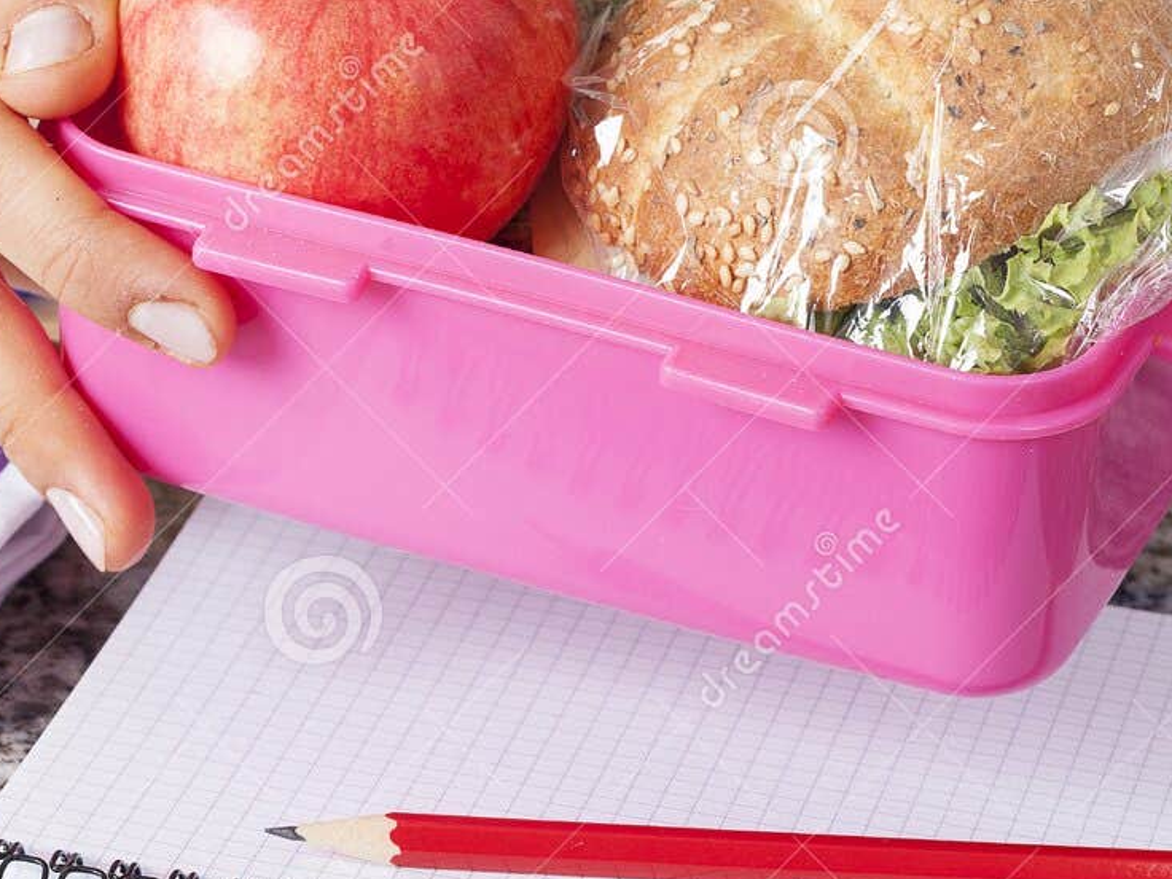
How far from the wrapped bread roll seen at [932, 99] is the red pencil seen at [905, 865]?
11.6 cm
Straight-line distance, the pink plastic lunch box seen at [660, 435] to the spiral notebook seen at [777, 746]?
7.3 cm
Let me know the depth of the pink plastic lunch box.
58.1 cm
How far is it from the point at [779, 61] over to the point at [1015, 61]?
3.4 cm
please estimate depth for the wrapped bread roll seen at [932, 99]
57.3 cm
